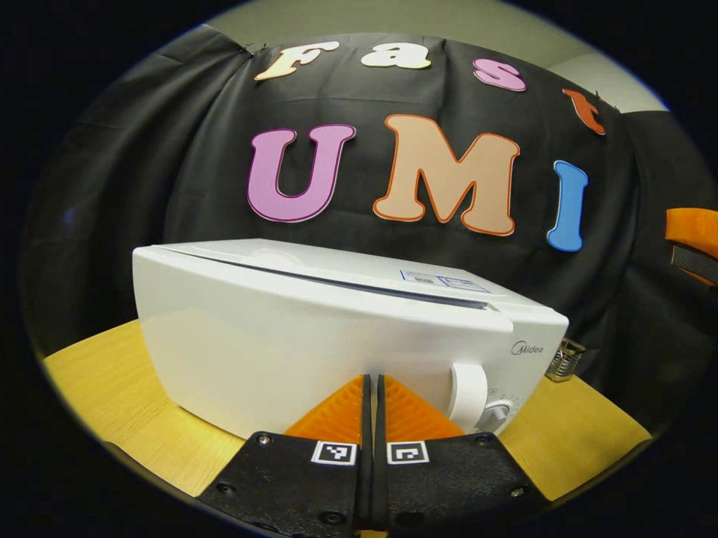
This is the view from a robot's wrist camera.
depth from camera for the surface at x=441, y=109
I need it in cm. 45.0 cm
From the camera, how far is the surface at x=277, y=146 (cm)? 53.7 cm
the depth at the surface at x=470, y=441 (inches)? 2.4 in
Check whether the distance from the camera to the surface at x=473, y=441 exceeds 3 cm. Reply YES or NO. YES
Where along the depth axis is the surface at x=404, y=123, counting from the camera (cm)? 45.7 cm
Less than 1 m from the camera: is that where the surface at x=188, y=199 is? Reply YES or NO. YES
